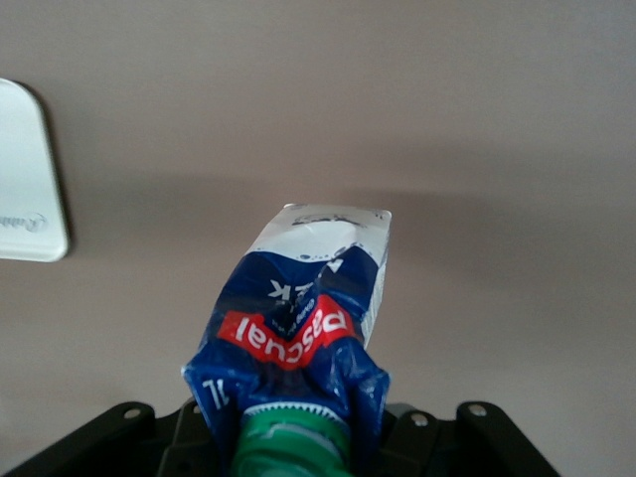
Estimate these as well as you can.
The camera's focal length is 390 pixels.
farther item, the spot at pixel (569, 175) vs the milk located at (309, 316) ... the spot at pixel (569, 175)
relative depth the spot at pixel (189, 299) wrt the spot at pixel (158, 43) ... 13.1 cm
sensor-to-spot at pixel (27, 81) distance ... 41.7 cm
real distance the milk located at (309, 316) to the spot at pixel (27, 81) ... 47.0 cm
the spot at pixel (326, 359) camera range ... 11.5 cm
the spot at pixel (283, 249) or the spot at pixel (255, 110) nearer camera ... the spot at pixel (283, 249)
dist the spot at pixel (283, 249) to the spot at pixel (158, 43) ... 33.7 cm
